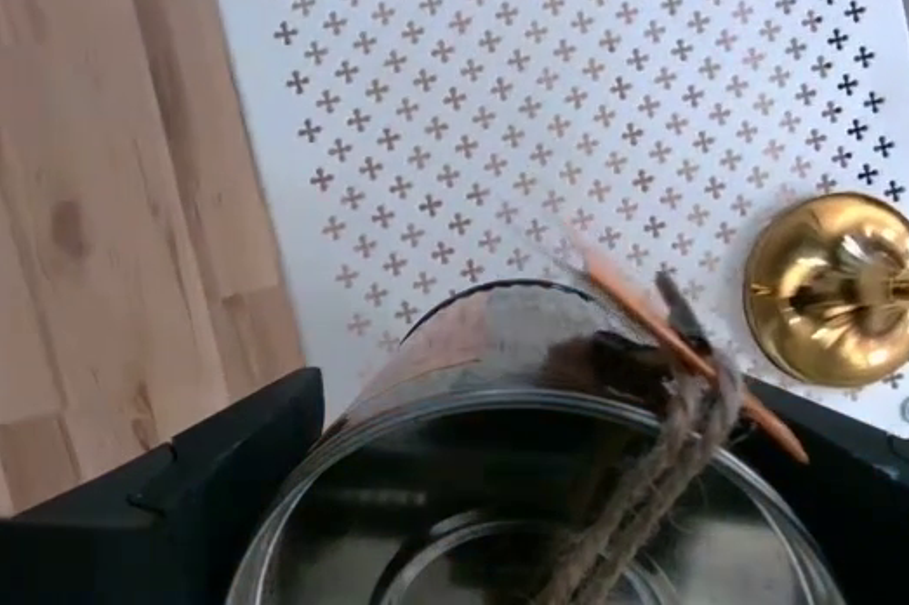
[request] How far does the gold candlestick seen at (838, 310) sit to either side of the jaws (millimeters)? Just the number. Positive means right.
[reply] +111
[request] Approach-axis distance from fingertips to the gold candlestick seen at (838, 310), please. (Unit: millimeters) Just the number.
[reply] 73
